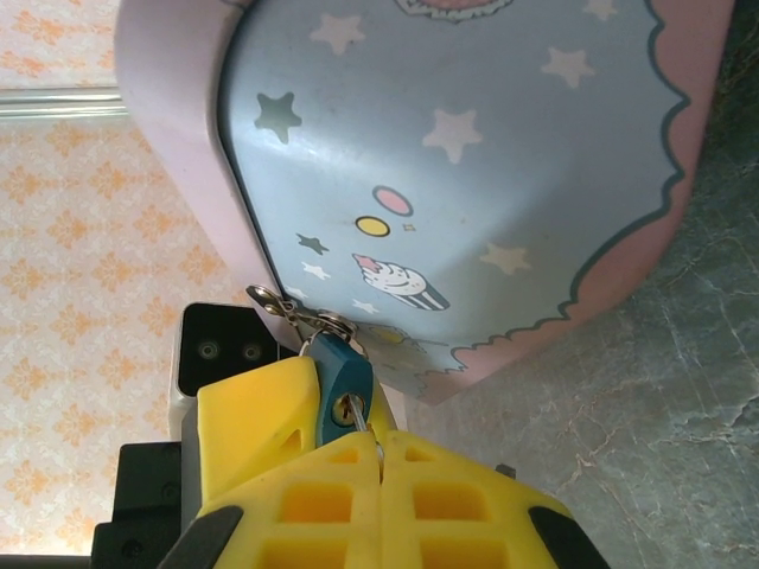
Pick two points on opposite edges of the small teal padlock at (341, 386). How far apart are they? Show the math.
Actual size: about 1.3 cm
Endpoints: (320, 389), (373, 383)
Size in the image = sqrt((373 - 320)^2 + (389 - 383)^2) = 53 px
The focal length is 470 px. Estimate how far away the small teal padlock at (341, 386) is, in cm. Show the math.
Depth = focal length * actual size / size in the image = 470 * 1.3 / 53 = 11.5 cm
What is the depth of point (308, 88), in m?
0.06
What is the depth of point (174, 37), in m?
0.06
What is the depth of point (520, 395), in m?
0.27
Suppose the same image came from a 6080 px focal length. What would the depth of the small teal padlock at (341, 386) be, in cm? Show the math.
Depth = focal length * actual size / size in the image = 6080 * 1.3 / 53 = 149.1 cm
